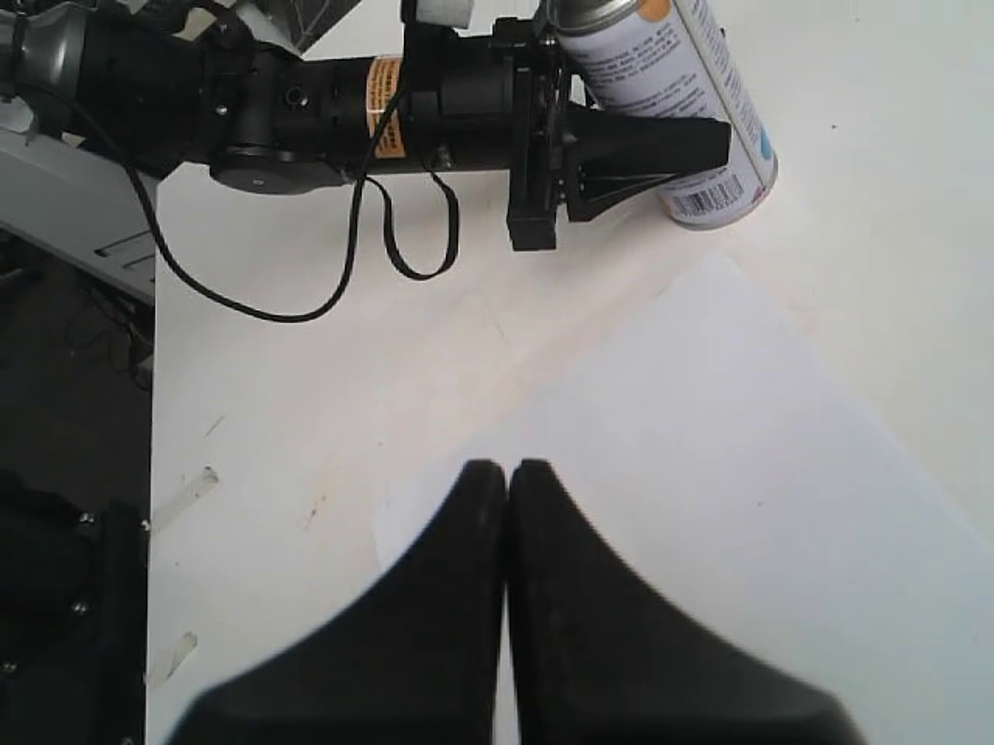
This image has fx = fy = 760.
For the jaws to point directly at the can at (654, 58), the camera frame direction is up.
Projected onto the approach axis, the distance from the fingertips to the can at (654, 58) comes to 230 millimetres.
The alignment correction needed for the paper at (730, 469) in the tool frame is 95 millimetres right and 83 millimetres down.
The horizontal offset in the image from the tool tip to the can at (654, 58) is 65 millimetres right.
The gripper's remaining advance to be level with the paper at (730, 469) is 171 millimetres.
